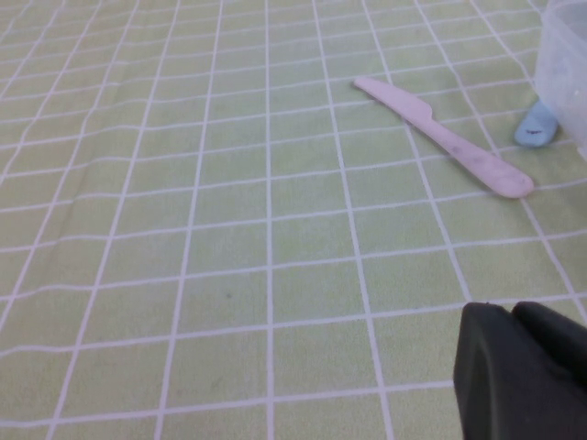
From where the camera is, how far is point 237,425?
248 mm

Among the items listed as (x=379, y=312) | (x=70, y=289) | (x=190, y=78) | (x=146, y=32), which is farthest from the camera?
(x=146, y=32)

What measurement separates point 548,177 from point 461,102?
0.102m

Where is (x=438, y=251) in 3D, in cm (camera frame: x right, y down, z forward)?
(7.9, 1.4, 30.7)

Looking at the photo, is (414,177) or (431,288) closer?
(431,288)

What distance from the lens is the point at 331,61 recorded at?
49.0 centimetres

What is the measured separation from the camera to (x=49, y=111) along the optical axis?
49.6 centimetres

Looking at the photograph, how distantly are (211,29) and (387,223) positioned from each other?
346 mm

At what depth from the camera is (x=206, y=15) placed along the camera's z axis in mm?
606

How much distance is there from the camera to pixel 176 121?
0.451 m

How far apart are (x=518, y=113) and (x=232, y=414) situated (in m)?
0.284

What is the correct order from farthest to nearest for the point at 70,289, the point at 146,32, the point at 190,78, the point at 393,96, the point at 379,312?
the point at 146,32 > the point at 190,78 > the point at 393,96 > the point at 70,289 > the point at 379,312

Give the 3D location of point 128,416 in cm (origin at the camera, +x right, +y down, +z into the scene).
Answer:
(-7.7, 8.9, 26.0)

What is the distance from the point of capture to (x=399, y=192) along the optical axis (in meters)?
0.350

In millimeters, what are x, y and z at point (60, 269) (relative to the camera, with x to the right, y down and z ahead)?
(-142, 27, 341)

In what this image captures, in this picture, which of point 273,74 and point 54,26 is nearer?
point 273,74

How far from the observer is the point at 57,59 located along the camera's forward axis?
1.889ft

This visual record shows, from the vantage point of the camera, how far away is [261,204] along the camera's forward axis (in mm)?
360

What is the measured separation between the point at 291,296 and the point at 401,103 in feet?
0.641

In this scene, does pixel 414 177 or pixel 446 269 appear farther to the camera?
pixel 414 177

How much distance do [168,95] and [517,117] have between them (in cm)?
28.3

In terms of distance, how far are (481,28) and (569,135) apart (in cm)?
17.9

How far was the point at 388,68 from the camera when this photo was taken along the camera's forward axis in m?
0.468
